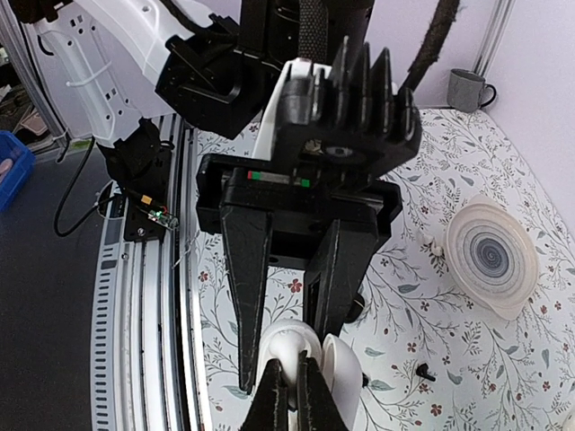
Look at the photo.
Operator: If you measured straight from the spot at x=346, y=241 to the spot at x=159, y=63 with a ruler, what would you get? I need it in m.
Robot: approximately 0.18 m
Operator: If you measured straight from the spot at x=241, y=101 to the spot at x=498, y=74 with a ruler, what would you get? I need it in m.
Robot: approximately 0.71 m
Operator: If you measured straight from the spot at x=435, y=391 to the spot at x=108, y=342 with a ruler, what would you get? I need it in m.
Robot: approximately 0.44 m
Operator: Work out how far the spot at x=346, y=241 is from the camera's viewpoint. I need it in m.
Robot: approximately 0.13 m
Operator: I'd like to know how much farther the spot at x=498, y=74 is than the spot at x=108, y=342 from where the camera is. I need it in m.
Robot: approximately 0.22 m
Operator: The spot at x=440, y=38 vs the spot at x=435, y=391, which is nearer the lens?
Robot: the spot at x=440, y=38
